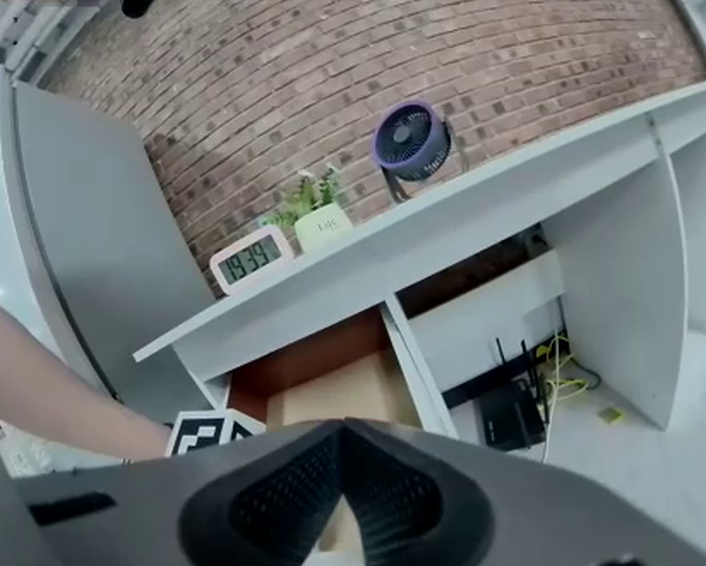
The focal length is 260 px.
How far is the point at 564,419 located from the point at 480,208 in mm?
728

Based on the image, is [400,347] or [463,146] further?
[463,146]

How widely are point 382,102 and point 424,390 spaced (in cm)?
84.8

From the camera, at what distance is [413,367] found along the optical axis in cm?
27.3

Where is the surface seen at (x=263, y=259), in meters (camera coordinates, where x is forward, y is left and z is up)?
(0.421, 0.151, 0.040)

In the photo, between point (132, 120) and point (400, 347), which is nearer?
point (400, 347)

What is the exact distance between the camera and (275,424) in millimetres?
404

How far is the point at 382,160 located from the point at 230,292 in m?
0.391

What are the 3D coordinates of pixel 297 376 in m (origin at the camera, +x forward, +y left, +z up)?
(0.444, 0.100, -0.169)

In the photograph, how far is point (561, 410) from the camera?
0.608 metres

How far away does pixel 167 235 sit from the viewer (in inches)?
27.29

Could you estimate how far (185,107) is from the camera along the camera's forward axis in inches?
29.26

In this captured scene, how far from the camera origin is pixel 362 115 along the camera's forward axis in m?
0.752

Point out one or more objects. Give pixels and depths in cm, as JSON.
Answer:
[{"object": "drawer", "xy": [309, 371], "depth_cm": 44.3}]

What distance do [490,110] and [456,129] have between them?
0.499 ft

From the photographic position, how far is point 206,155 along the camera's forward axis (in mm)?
782

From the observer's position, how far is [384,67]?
2.343 ft

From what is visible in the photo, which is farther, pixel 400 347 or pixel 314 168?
pixel 314 168
